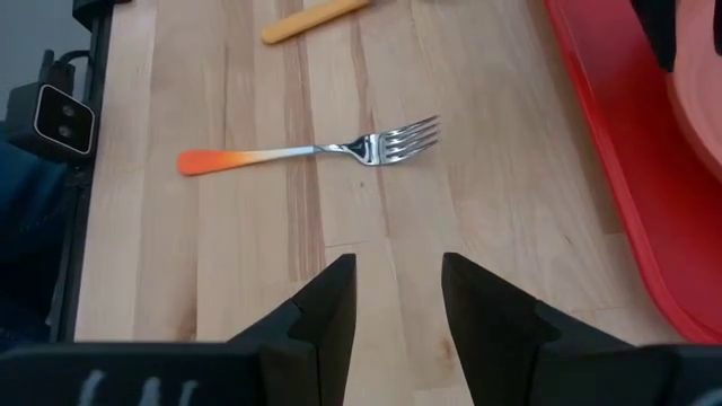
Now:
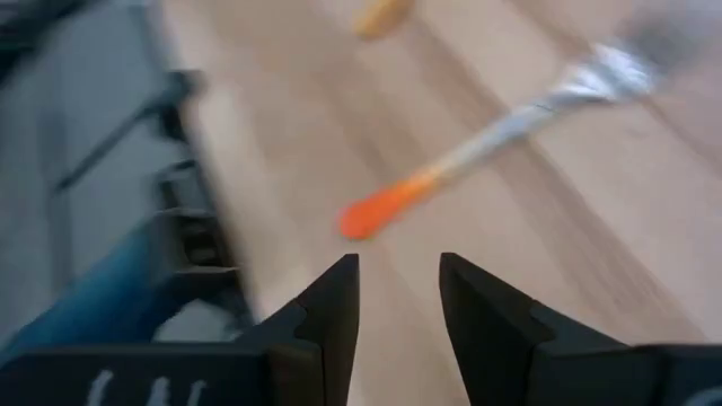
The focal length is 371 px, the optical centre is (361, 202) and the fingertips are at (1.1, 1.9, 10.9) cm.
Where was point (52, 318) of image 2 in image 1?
out of view
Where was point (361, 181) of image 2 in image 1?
[206, 135]
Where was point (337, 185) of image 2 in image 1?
[191, 132]
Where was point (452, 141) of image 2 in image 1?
[274, 140]
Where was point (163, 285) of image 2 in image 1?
[18, 138]
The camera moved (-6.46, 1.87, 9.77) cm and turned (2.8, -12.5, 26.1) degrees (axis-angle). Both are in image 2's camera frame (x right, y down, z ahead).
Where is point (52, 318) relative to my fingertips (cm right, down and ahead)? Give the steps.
In image 1: out of view, so can't triangulate
Estimated depth ≈ 21.9 cm
Right of the camera ≈ -18.5 cm
Down from the camera ≈ 6.9 cm
From the fingertips = (right, down, depth) - fingertips = (-18.5, 6.9, 21.9) - (1.1, 1.9, 10.9) = (-19.6, 5.0, 11.0) cm
Between the fingers? no
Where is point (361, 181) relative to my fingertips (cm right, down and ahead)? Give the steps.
In image 1: (206, 135)
Lens distortion: small
Without the rotation = (206, 135) rotated by (-2.8, 12.5, -26.1) degrees = (284, 209)
Parallax in x = 284 - 361 = -77 px
Pixels from centre = 284 - 361 = -77 px
Depth = (focal length * move right - pixels from centre * move ahead) / parallax = (371 * (-6.46) - (-77) * 9.77) / (-77) = (-2396.66 - (-752.29)) / (-77) = -1644.37 / (-77) = 21.4 cm
Right of the camera = (x - centre x) * depth / focal length = (361 - 361) * 21.4 / 371 = 0.0 cm
Down from the camera = (y - centre y) * depth / focal length = (181 - 202) * 21.4 / 371 = -1.2 cm
From the fingertips = (right, down, depth) - fingertips = (0.0, -1.2, 21.4) - (1.1, 1.9, 10.9) = (-1.1, -3.1, 10.5) cm
Between the fingers? no
